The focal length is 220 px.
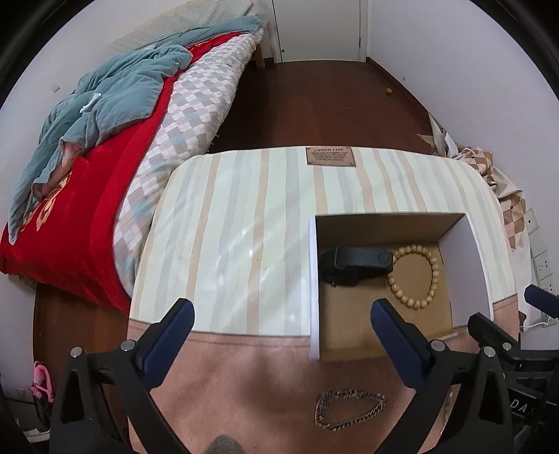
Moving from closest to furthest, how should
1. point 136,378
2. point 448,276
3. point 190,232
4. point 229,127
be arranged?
point 136,378 < point 448,276 < point 190,232 < point 229,127

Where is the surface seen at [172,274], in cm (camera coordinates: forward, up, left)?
(25.1, -4.9, 14.2)

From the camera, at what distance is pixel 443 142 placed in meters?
0.611

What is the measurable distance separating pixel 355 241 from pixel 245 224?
0.136 meters

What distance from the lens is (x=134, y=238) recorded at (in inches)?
10.56

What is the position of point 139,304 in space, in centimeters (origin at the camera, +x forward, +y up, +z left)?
(23.6, -9.2, 19.4)

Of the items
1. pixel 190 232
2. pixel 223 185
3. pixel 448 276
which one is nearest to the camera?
pixel 448 276

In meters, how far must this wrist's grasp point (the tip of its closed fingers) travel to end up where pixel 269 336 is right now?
0.106

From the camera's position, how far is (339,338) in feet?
0.655

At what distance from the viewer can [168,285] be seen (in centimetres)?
24.5

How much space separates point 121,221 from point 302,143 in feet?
3.019

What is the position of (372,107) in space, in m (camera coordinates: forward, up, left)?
(1.110, 0.844, -0.591)

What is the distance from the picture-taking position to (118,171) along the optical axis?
287 mm

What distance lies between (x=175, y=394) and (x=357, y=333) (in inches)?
8.86

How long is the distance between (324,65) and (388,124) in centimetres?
110.0

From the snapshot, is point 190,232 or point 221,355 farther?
point 190,232

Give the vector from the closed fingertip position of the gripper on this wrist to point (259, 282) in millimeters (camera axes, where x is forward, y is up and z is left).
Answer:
(106, -16, 24)

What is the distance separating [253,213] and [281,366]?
0.619 feet

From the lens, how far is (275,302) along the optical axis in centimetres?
22.5

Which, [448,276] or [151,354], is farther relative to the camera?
[448,276]

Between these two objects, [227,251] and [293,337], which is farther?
[227,251]

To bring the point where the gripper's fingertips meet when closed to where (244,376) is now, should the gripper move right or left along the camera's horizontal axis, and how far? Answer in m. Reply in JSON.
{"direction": "left", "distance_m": 0.039}

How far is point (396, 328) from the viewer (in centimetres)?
7.8

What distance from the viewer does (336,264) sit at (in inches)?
7.53

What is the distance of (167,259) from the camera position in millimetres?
262

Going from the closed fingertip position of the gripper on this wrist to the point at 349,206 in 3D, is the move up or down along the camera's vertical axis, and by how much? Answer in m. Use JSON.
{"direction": "up", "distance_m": 0.075}

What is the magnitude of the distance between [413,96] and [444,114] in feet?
1.246
